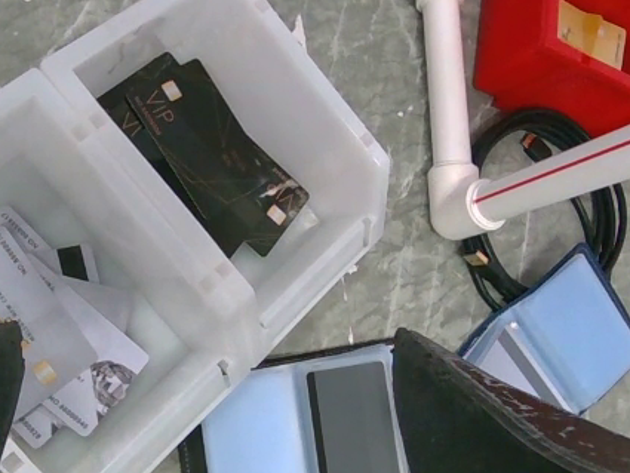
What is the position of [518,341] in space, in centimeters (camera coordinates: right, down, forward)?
(13.9, 7.4, 46.2)

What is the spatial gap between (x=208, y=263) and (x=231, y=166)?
0.344 ft

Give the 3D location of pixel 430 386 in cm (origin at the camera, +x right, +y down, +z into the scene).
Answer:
(2.1, 2.8, 12.3)

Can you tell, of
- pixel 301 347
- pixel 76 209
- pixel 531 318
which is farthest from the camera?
pixel 531 318

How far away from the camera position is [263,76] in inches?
14.14

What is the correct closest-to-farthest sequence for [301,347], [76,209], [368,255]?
[76,209] < [301,347] < [368,255]

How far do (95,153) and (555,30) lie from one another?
1.040ft

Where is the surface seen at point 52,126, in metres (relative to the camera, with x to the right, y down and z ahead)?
(-0.118, -0.049, 0.276)

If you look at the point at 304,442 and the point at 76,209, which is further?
the point at 304,442

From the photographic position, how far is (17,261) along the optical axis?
0.31m

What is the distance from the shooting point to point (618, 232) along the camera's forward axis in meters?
0.53

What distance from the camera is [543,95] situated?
1.641 ft

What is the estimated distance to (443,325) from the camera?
17.72 inches

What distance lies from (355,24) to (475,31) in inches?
4.28

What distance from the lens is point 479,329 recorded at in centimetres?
46.0

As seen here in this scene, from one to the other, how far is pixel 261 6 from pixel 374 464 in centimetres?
26.9

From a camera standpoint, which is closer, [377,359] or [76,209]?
[76,209]

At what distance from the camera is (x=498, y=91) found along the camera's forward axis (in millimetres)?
504

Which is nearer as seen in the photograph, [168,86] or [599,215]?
[168,86]

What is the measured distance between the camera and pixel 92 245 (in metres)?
0.34

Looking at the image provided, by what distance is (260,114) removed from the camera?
1.261 feet

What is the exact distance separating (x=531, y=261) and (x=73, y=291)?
33.8cm

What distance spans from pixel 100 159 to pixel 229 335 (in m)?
0.10
